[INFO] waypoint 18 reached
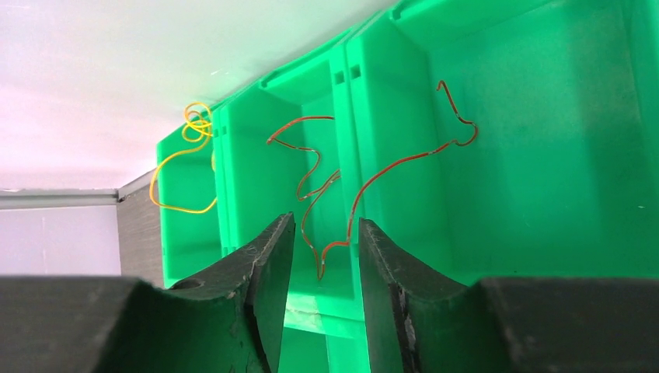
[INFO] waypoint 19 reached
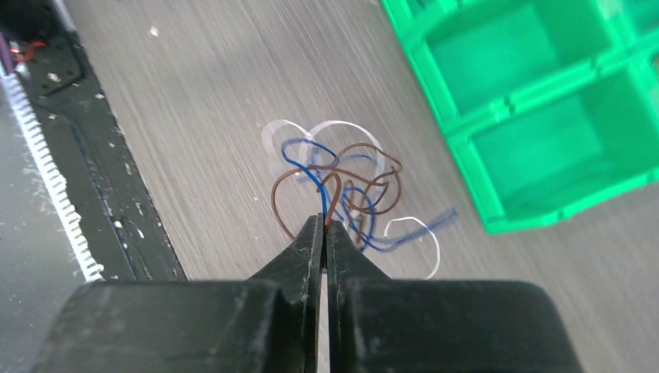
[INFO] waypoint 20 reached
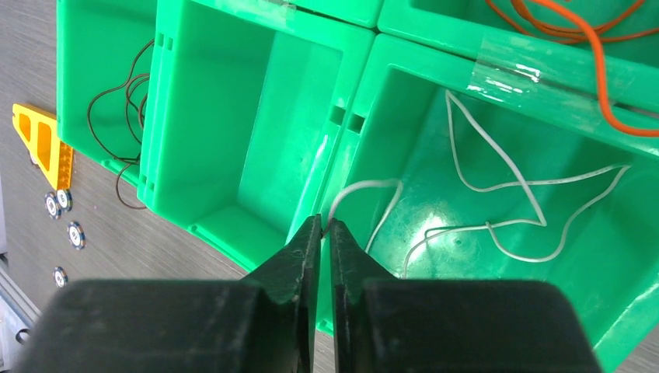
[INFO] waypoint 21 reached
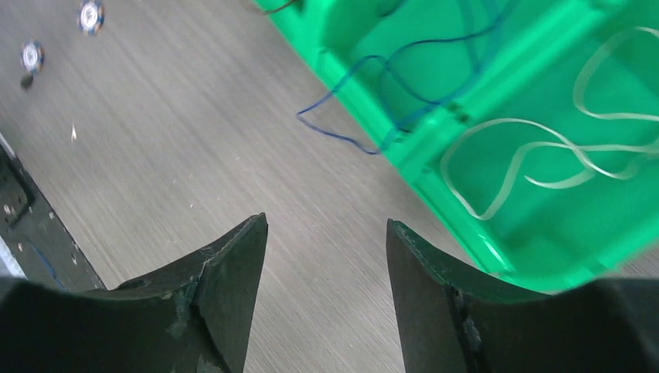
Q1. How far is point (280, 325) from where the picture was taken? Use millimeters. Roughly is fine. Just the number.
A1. 344

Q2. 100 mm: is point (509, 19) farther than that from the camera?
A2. yes

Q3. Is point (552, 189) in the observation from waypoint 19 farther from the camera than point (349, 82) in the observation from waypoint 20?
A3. yes

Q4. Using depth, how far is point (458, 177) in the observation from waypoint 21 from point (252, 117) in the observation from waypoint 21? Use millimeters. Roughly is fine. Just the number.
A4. 204

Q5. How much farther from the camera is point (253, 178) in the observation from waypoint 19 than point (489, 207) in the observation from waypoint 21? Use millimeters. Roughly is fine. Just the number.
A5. 161

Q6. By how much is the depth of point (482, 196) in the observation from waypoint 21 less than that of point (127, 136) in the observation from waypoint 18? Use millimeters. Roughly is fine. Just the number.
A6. 130

